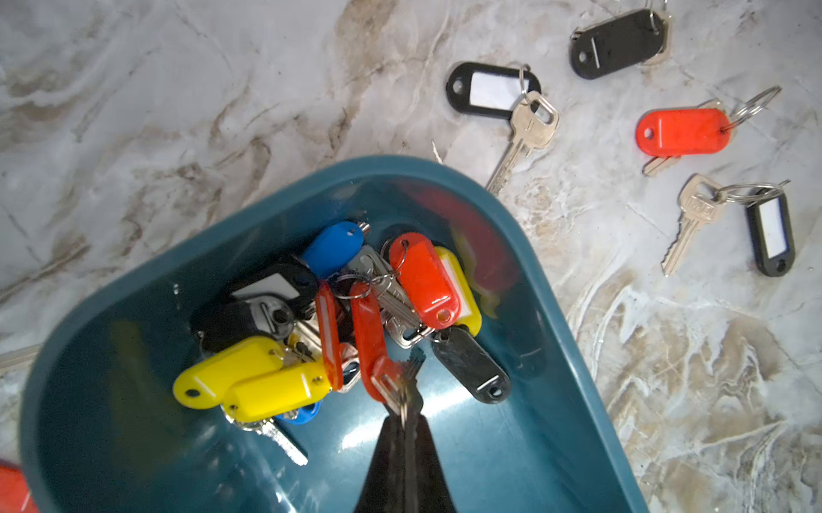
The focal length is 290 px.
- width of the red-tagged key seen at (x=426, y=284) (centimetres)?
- Side to side, the width of the red-tagged key seen at (x=426, y=284) is about 1.8 cm.
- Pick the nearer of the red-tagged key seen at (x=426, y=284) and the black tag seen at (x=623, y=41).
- The red-tagged key seen at (x=426, y=284) and the black tag seen at (x=623, y=41) differ in depth, and the closer of them is the red-tagged key.
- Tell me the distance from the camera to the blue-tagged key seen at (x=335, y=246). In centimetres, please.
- The camera is separated from the blue-tagged key seen at (x=335, y=246) by 12.0 cm.
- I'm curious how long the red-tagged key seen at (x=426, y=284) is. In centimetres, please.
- The object referred to as the red-tagged key seen at (x=426, y=284) is roughly 4.2 cm long.
